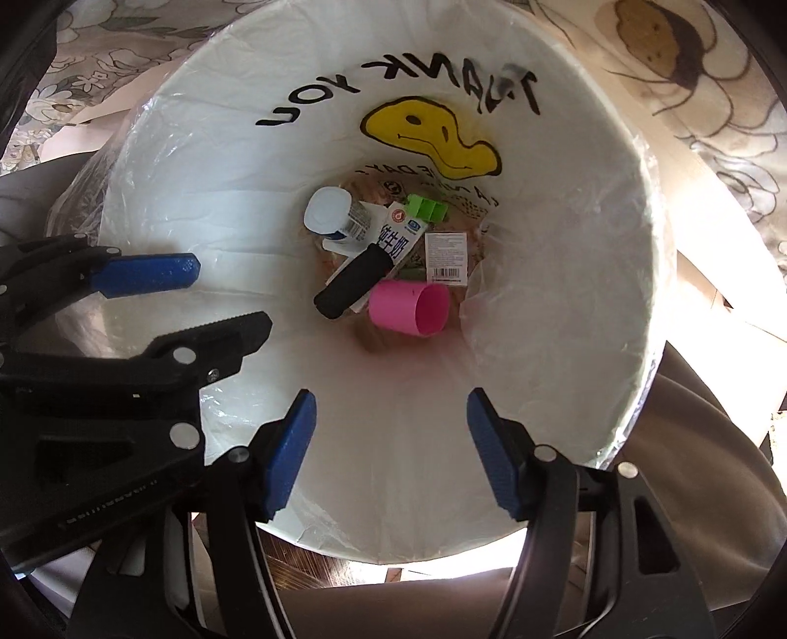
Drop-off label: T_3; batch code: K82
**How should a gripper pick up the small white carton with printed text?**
Gently, without crushing its sides.

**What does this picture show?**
Robot grippers are positioned over a round bin lined with a white plastic bag, with several small items lying at the bottom.

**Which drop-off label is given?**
The drop-off label is T_3.

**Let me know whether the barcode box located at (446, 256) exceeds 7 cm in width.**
no

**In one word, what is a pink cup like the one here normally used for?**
Drinking

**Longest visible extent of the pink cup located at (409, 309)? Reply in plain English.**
I make the pink cup located at (409, 309) about 8.0 cm.

